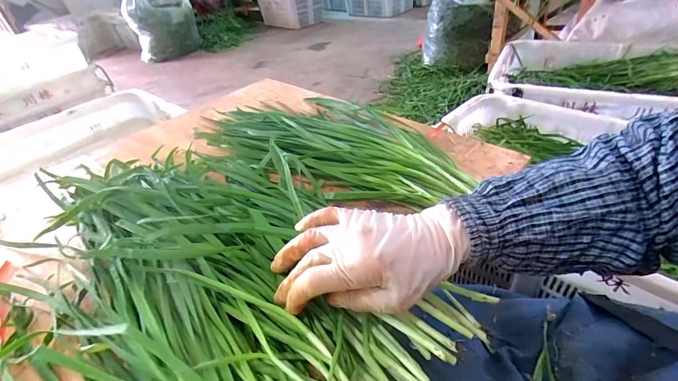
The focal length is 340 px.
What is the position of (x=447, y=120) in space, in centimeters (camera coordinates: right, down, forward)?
(28.7, -18.6, 89.3)

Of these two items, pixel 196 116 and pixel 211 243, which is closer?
pixel 211 243

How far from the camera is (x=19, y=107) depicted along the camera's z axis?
4.170 ft

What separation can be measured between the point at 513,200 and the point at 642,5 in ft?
4.711

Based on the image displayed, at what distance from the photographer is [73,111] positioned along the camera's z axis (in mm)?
986

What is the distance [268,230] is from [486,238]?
18.6 centimetres

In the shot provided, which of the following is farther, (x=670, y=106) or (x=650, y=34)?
(x=650, y=34)

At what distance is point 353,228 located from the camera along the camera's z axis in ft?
0.862

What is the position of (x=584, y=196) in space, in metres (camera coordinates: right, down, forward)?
(0.178, 0.004, 0.243)

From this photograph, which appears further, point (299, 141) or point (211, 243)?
point (299, 141)

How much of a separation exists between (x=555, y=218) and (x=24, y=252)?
568mm

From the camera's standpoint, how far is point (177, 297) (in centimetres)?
27.8

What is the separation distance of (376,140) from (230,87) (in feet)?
7.220

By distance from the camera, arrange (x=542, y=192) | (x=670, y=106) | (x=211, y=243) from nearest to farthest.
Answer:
(x=542, y=192)
(x=211, y=243)
(x=670, y=106)

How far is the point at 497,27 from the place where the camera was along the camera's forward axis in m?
1.756

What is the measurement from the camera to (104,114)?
40.52 inches

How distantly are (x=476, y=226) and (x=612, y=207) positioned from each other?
0.094m

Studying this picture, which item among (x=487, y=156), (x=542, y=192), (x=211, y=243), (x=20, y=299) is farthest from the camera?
(x=487, y=156)

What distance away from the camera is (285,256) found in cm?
28.4

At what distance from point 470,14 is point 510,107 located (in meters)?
1.386

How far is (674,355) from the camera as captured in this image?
29.9cm

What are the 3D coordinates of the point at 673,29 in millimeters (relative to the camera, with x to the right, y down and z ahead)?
(1103, -531, 1110)

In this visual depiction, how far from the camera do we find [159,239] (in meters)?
0.311
